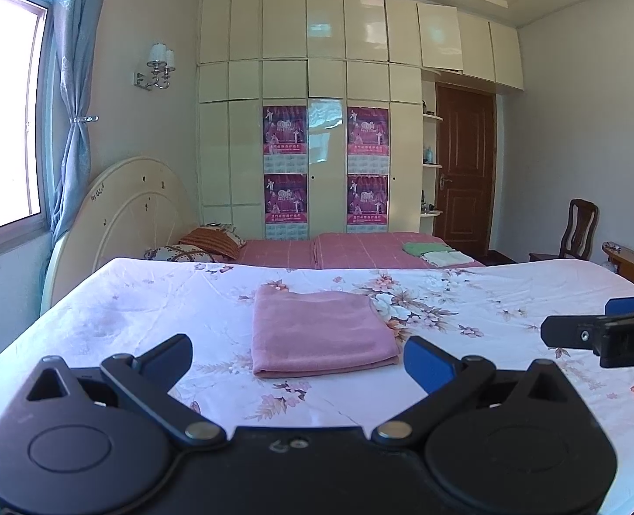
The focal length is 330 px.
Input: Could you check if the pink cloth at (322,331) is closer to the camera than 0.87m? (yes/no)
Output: yes
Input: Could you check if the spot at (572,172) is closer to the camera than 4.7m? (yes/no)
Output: yes
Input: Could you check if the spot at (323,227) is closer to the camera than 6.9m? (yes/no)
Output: yes
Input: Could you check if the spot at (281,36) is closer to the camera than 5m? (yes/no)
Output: yes
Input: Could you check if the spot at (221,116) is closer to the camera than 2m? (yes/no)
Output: no
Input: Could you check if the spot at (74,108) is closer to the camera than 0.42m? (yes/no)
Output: no
